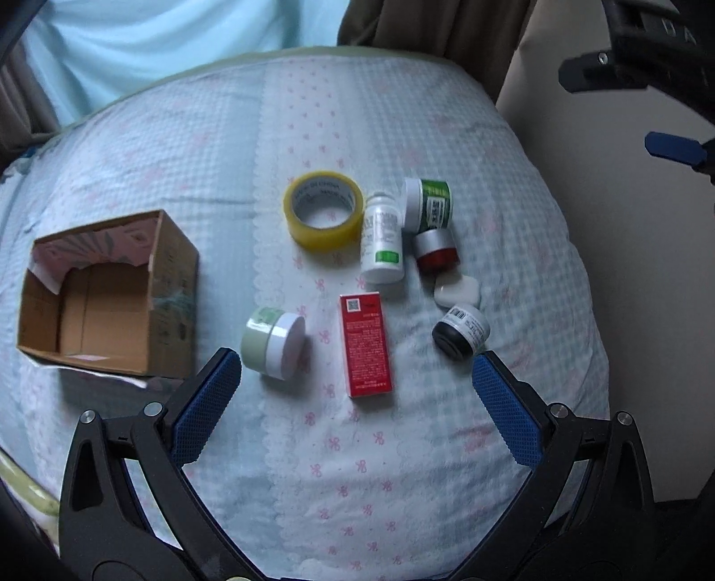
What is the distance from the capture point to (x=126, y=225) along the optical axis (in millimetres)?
222

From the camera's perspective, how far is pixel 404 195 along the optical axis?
30.8 cm

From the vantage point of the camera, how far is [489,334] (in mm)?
267

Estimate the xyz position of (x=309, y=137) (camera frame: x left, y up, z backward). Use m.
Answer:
(0.076, 0.210, -0.383)

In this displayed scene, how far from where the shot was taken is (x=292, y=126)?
0.39 metres

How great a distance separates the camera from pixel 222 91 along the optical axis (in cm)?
42.0

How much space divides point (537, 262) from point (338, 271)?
11.10 inches

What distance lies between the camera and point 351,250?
0.33 metres

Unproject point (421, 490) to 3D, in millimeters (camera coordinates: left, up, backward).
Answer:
(-68, -235, -224)

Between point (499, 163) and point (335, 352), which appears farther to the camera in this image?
point (499, 163)

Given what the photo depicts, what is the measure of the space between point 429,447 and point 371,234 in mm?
241

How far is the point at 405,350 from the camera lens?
0.29 metres

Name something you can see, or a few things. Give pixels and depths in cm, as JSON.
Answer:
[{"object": "black-capped jar", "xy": [460, 330], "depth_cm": 25.4}, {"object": "white bottle", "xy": [381, 238], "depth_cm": 28.8}, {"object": "bed", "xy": [402, 469], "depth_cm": 23.4}, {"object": "pale green jar", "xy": [272, 342], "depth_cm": 22.6}, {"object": "red carton", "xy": [365, 344], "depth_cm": 25.5}, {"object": "green-labelled jar", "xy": [428, 205], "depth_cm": 28.9}]

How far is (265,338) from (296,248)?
129 mm

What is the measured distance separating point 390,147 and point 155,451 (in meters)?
0.43

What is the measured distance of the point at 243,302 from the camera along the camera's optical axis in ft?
0.97

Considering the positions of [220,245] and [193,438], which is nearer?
[193,438]
